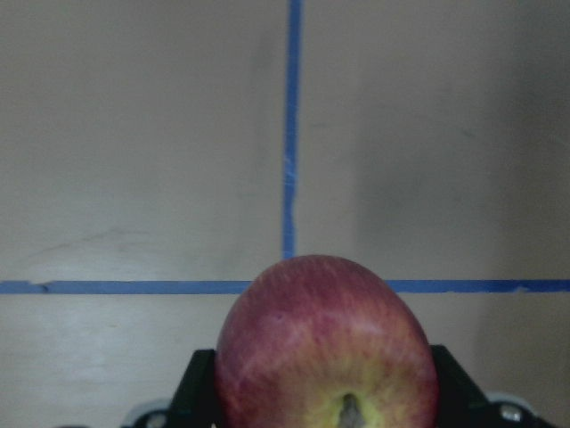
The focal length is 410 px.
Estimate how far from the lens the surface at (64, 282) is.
roughly 30.6 centimetres
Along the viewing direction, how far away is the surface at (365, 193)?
roughly 30.6 centimetres
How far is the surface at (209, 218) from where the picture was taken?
roughly 30.4 centimetres
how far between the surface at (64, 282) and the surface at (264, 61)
roughly 21.8 centimetres
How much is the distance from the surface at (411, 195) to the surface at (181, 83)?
roughly 18.6 centimetres
